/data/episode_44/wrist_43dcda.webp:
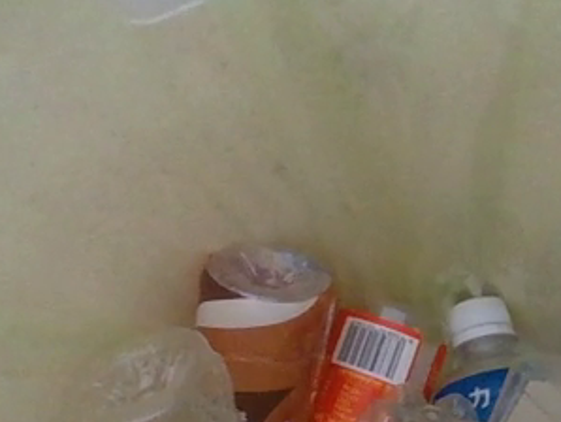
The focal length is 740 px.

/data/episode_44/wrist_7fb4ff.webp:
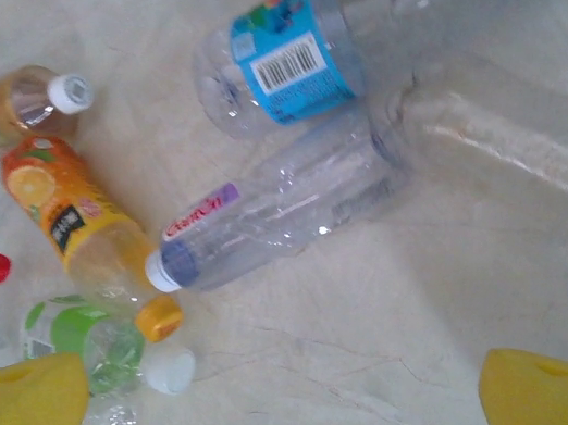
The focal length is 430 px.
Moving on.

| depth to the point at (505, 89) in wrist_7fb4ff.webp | 210 mm |
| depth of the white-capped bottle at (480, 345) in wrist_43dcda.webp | 357 mm |
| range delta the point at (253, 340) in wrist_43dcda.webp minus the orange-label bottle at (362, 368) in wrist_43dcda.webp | -48 mm |
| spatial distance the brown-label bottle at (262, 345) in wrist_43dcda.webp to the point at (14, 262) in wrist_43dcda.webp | 103 mm |
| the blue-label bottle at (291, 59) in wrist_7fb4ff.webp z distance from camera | 217 mm |
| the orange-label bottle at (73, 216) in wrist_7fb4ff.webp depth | 310 mm |
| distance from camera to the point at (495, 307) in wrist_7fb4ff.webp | 229 mm |
